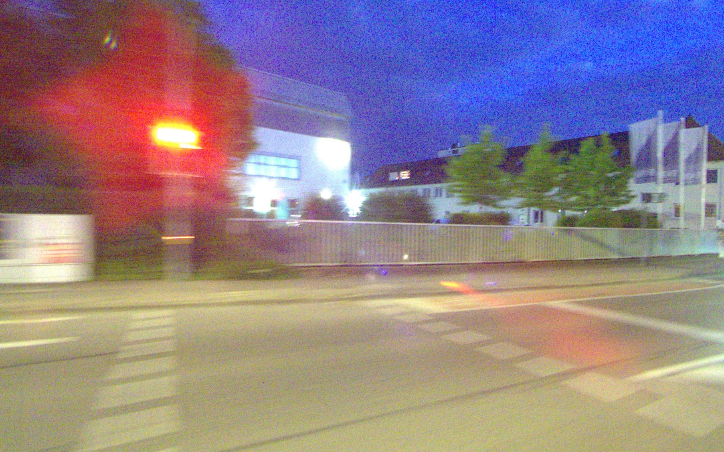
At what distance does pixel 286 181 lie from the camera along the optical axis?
113ft

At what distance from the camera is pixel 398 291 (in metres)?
9.00

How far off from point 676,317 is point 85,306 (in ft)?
34.4

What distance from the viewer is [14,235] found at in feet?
28.5

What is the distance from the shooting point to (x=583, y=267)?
14443 millimetres

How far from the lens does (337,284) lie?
9.78 m

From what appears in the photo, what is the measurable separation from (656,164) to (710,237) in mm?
5828

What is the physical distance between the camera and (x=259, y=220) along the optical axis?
1065cm

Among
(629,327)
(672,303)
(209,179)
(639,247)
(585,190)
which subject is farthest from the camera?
(585,190)

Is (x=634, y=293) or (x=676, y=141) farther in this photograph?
(x=676, y=141)

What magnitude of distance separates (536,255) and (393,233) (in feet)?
19.3

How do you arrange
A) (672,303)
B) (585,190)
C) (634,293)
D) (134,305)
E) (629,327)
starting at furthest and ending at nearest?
1. (585,190)
2. (634,293)
3. (672,303)
4. (134,305)
5. (629,327)

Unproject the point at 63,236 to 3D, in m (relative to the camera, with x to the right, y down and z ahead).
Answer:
(-6.61, 0.22, 8.83)

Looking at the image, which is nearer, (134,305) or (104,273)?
(134,305)

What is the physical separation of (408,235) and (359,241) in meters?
1.61

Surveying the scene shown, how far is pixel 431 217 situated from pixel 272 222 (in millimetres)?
6285

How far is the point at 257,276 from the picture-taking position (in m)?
10.1

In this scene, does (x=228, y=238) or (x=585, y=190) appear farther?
(x=585, y=190)

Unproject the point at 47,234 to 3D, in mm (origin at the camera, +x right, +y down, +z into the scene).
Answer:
(-6884, 177, 8739)

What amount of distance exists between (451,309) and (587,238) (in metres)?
10.6

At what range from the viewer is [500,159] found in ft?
52.2

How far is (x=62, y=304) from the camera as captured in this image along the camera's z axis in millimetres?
6926

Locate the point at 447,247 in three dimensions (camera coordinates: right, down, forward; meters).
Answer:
(2.70, 0.66, 12.45)
